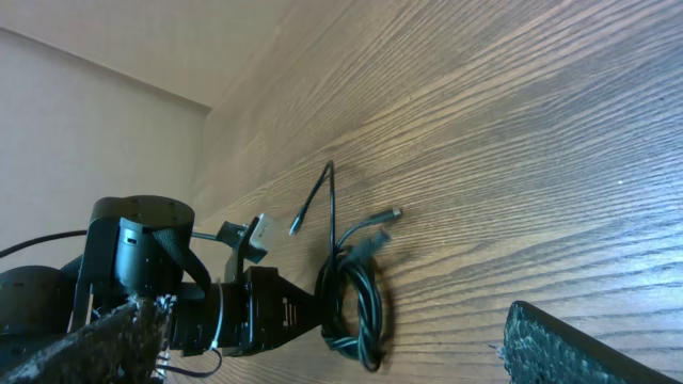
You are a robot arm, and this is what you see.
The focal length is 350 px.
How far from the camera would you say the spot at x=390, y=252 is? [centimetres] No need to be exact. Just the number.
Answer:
33
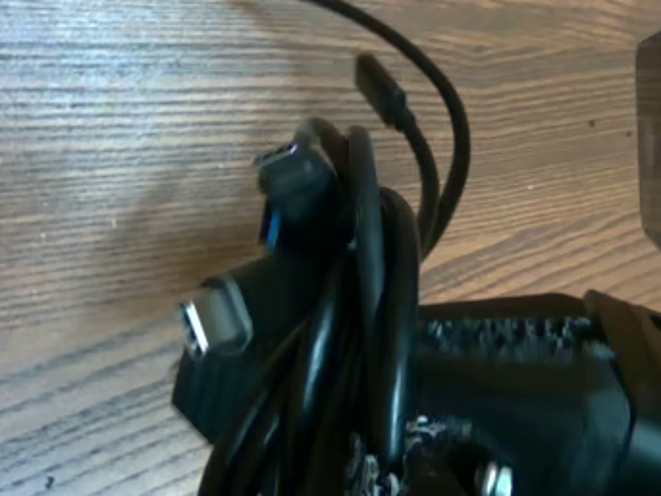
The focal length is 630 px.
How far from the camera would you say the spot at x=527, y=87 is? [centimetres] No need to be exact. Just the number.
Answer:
30
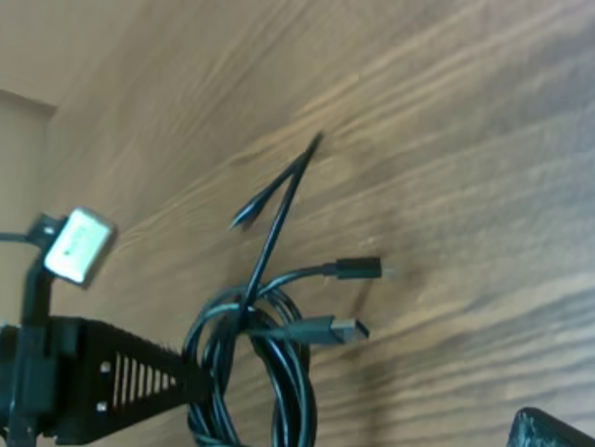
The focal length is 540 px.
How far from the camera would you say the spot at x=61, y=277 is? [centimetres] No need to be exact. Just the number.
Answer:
29
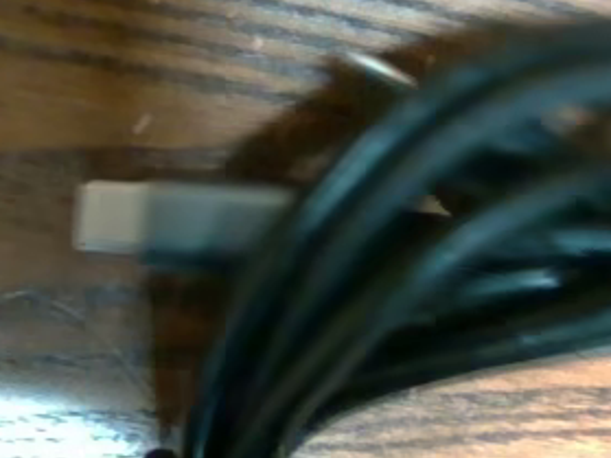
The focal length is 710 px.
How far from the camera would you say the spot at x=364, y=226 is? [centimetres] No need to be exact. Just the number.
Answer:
8
